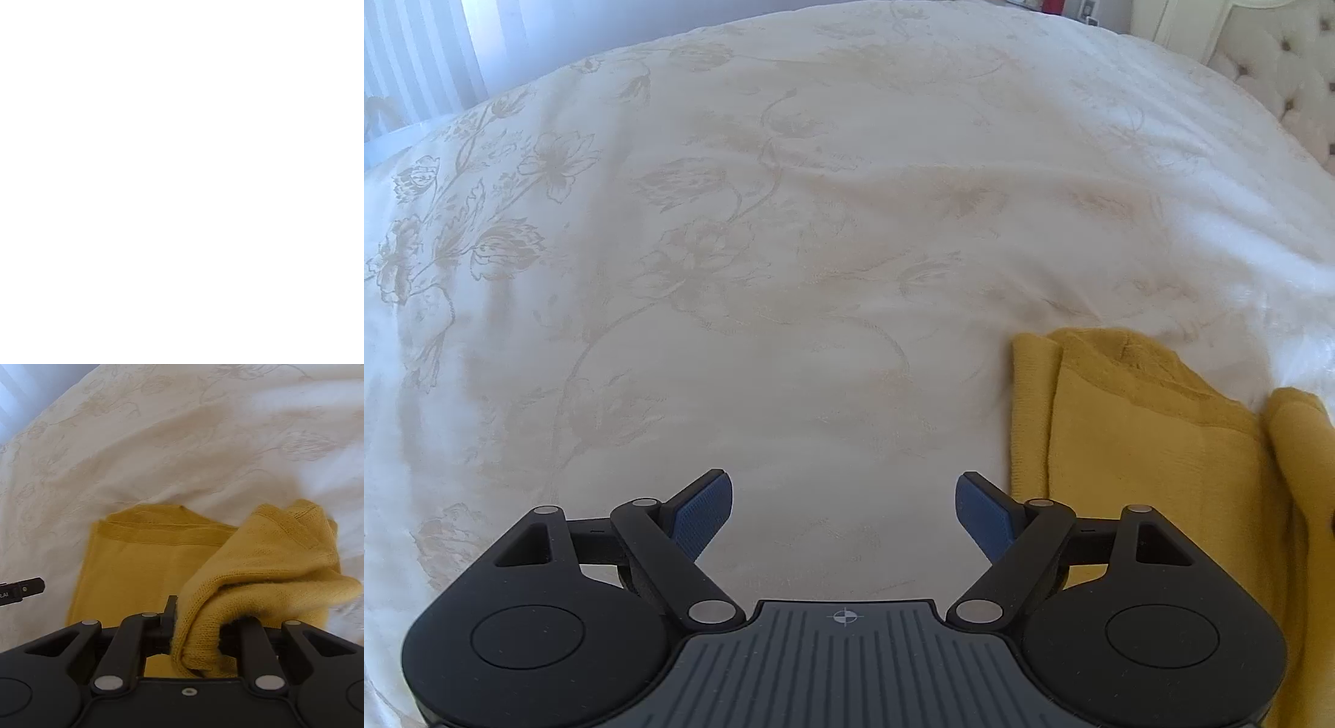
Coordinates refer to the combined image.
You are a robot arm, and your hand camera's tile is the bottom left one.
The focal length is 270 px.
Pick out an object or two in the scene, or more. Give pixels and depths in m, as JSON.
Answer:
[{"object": "mustard-yellow knit garment", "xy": [147, 566], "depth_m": 0.285}, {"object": "white floral bedspread", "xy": [224, 428], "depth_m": 0.332}]

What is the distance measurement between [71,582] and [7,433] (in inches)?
48.57

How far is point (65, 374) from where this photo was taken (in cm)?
105.1

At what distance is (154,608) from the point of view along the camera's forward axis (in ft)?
0.863

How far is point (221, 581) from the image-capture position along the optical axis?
10.0cm

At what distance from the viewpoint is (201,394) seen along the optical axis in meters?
0.381

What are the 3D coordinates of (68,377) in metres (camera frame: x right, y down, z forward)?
(-0.565, -0.822, 1.073)

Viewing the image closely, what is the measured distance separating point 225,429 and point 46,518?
300 millimetres

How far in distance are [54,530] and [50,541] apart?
1.8cm

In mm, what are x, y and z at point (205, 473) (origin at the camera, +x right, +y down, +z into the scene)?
(27, -85, 312)

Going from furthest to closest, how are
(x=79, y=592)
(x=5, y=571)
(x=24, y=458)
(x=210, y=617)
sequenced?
(x=24, y=458), (x=5, y=571), (x=79, y=592), (x=210, y=617)

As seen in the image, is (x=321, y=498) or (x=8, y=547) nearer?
(x=321, y=498)

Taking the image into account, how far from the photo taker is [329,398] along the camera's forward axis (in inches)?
11.25

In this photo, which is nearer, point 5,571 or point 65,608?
point 65,608

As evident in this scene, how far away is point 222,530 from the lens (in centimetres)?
26.9

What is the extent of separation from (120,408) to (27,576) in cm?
33.7

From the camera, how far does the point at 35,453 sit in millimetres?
497

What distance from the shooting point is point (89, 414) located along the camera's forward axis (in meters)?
0.484
